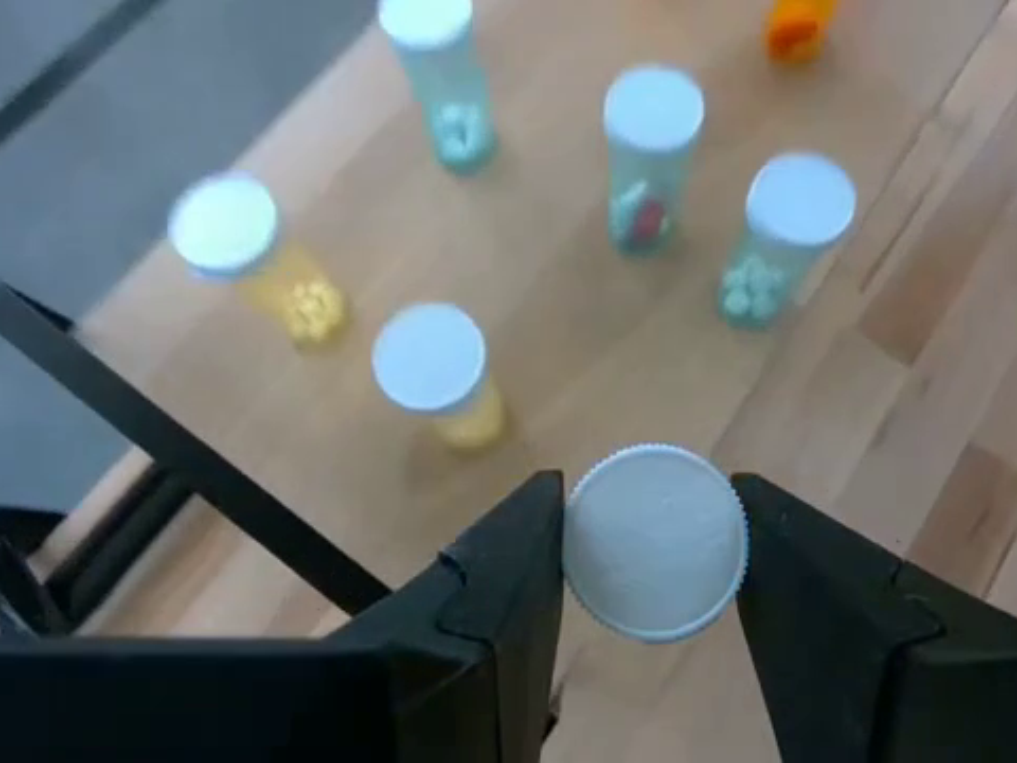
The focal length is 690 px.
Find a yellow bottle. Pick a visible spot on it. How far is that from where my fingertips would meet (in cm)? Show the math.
Where the fingertips would meet: at (658, 507), depth ≈ 11.0 cm
Yellow bottle: at (653, 539), depth ≈ 9.2 cm
Forward = object depth - fingertip depth = 9.2 - 11.0 = -1.8 cm
Right of the fingertips ≈ -0.2 cm
Down from the fingertips ≈ 0.1 cm
Straight-line distance = √(forward² + right² + down²) = √((-1.8)² + (-0.2)² + 0.1²) = 1.8 cm
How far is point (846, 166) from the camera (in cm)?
24.8
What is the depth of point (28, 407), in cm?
126.2
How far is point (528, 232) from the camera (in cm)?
24.0
